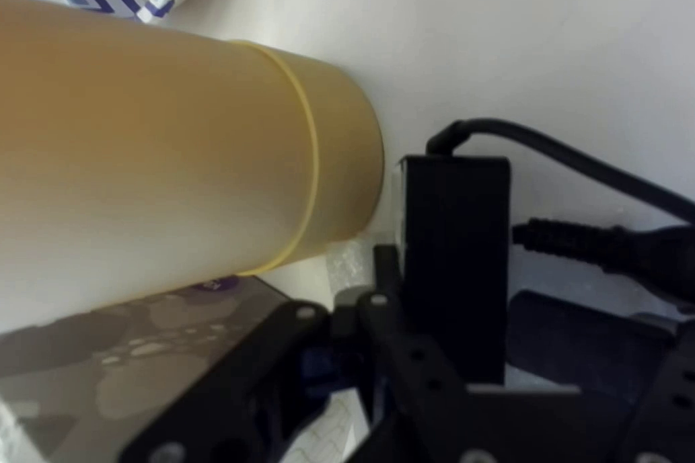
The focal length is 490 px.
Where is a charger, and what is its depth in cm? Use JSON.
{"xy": [457, 248], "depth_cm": 14.0}
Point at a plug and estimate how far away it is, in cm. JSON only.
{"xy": [652, 251], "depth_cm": 13.6}
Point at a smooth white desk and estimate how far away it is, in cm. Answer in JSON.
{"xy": [591, 60], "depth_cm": 15.8}
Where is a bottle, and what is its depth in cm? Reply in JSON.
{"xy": [154, 167], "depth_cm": 12.2}
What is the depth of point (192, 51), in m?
0.142
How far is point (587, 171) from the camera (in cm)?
15.7
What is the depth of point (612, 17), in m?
0.154
